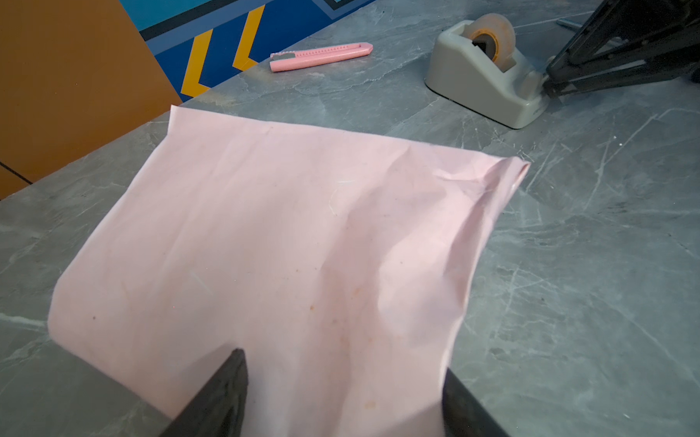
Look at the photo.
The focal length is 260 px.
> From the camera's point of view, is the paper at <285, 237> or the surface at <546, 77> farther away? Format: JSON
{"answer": "surface at <546, 77>"}
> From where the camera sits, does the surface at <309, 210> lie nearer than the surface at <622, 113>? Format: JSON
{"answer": true}
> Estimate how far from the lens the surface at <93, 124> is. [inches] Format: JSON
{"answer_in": 12.0}
